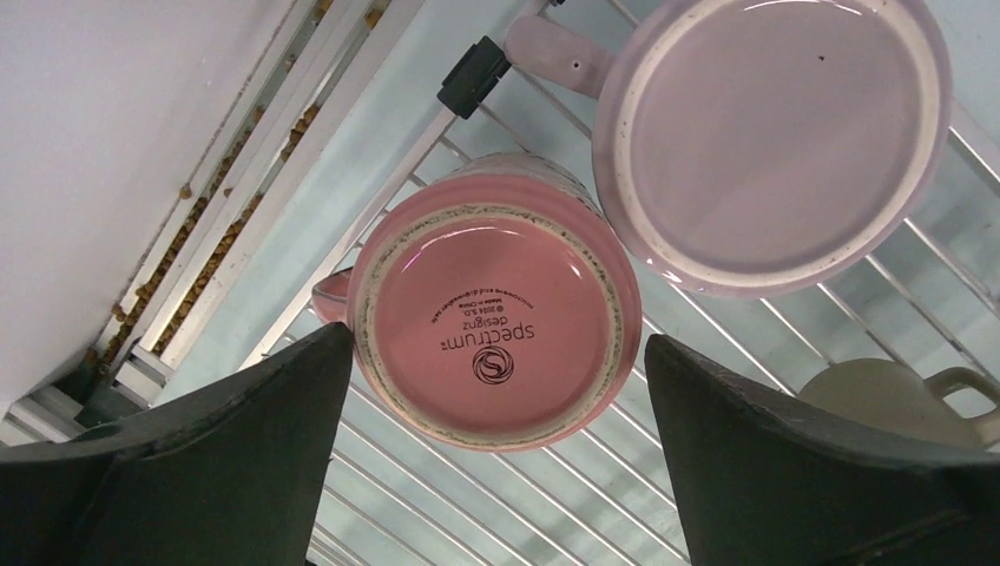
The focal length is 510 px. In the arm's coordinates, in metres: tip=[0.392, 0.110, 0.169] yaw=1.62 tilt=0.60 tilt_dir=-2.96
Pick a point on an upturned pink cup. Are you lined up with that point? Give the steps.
Upturned pink cup: pixel (497, 330)
Going straight down, the gripper lands at: (497, 345)
Gap right in the picture ≈ 0.000 m
Gap up in the picture ≈ 0.006 m
Picture right, in the arm's axes = (cos(yaw), sin(yaw)) = (cos(1.62), sin(1.62)) = (-0.049, 0.999)
Picture up, in the arm's axes = (-sin(yaw), cos(yaw)) = (-0.999, -0.049)
Move = gap right * picture right + gap up * picture up = 0.000 * (-0.049, 0.999) + 0.006 * (-0.999, -0.049) = (-0.006, 0.000) m
Goal = tip + move = (0.392, 0.110) + (-0.006, 0.000) = (0.386, 0.110) m
Length of the move = sqrt((-0.006)^2 + 0.000^2) = 0.006 m
Lined up (within 0.02 m)? 0.006 < 0.02, so yes
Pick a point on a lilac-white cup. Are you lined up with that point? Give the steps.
Lilac-white cup: pixel (767, 130)
Going straight down, the gripper lands at: (497, 345)
Gap right in the picture ≈ 0.079 m
Gap up in the picture ≈ 0.060 m
Picture right, in the arm's axes = (cos(yaw), sin(yaw)) = (cos(1.62), sin(1.62)) = (-0.049, 0.999)
Picture up, in the arm's axes = (-sin(yaw), cos(yaw)) = (-0.999, -0.049)
Move = gap right * picture right + gap up * picture up = 0.079 * (-0.049, 0.999) + 0.060 * (-0.999, -0.049) = (-0.064, 0.076) m
Goal = tip + move = (0.392, 0.110) + (-0.064, 0.076) = (0.328, 0.186) m
Length of the move = sqrt((-0.064)^2 + 0.076^2) = 0.099 m
Lined up (within 0.02 m)? 0.099 >= 0.02, so no
